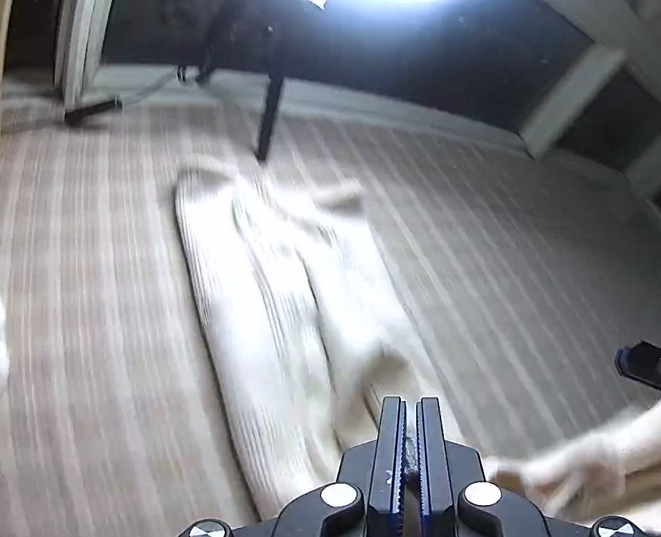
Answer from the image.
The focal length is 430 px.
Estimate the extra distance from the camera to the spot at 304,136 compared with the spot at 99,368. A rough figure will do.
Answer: Depth difference is 0.23 meters.
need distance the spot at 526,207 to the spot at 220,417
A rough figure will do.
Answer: 0.51 meters or so.
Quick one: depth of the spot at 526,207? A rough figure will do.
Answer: It's roughly 0.57 meters from the lens.
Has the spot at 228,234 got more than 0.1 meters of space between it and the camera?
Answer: yes
